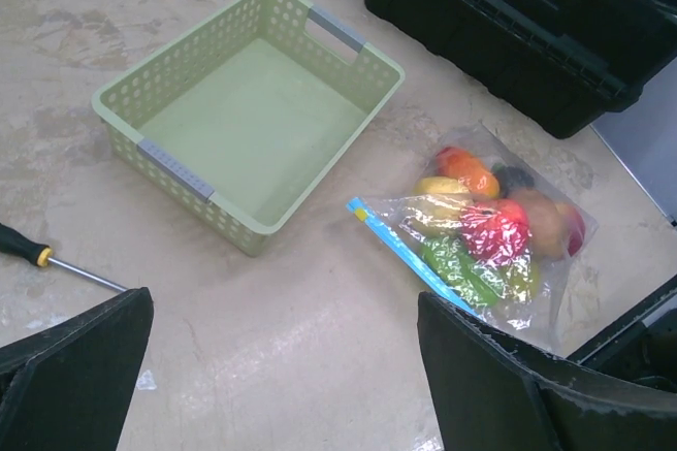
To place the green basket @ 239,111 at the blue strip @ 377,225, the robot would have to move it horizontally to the right in the image.
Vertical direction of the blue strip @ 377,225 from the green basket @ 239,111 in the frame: down
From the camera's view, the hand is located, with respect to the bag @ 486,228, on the left.
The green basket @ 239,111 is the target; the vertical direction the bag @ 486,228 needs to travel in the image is up.
